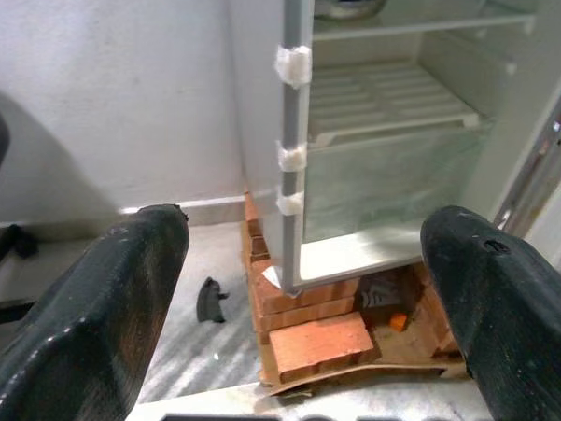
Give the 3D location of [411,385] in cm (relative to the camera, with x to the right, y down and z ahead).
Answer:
(28.9, 38.7, 83.3)

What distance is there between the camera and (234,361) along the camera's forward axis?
87.0cm

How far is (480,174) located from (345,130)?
32.0cm

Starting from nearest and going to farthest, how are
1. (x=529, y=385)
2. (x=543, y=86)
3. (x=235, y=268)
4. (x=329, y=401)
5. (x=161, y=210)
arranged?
(x=529, y=385) → (x=161, y=210) → (x=543, y=86) → (x=329, y=401) → (x=235, y=268)

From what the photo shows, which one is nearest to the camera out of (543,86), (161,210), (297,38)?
(161,210)

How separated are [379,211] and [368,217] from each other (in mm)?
26

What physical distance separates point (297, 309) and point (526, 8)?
0.677 m

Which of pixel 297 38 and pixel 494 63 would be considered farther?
pixel 494 63

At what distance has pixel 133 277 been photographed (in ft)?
0.224

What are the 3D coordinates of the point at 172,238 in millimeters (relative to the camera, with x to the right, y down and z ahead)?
(-26, 7, 92)

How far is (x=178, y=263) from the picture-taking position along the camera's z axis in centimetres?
9.8

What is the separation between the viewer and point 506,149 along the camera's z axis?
0.680 meters

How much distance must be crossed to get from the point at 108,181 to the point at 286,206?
25.69 inches

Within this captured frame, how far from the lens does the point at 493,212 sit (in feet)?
2.438

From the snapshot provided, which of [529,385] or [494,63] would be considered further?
[494,63]

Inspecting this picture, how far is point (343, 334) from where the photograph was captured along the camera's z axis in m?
0.840

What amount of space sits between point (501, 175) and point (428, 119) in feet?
0.605

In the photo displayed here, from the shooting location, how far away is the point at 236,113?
3.099ft

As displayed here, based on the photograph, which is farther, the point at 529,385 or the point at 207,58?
the point at 207,58

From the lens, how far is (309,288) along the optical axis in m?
0.758

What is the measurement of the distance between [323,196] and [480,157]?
32.4 cm

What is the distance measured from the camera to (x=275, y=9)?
40.2 cm

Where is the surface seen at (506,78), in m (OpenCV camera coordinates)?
(0.391, -0.228, 0.645)
